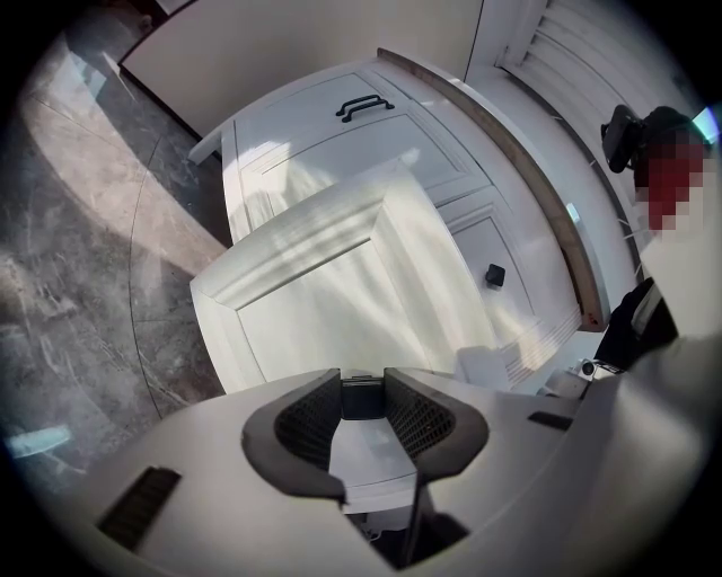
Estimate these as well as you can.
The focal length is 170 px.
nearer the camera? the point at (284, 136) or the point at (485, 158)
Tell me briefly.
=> The point at (485, 158) is closer.
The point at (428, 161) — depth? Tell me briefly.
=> The point at (428, 161) sits about 26.4 centimetres away.
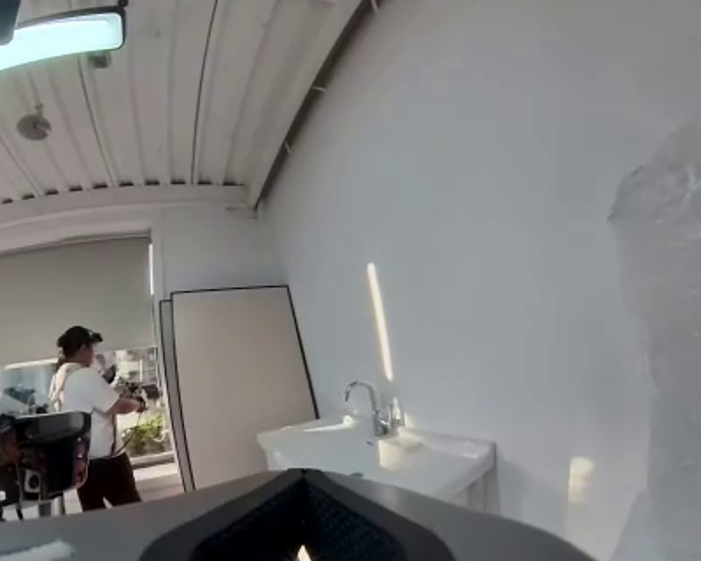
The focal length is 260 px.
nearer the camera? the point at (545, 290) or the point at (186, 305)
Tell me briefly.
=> The point at (545, 290) is closer.
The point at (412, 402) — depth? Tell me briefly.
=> The point at (412, 402) sits about 99.6 centimetres away.
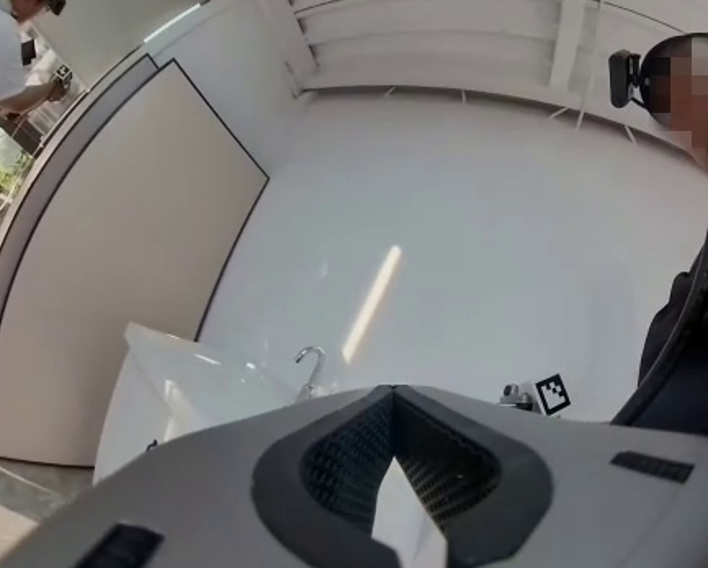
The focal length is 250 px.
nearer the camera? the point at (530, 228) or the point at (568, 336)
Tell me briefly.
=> The point at (568, 336) is closer.
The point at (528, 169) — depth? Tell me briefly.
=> The point at (528, 169) sits about 98.4 centimetres away.
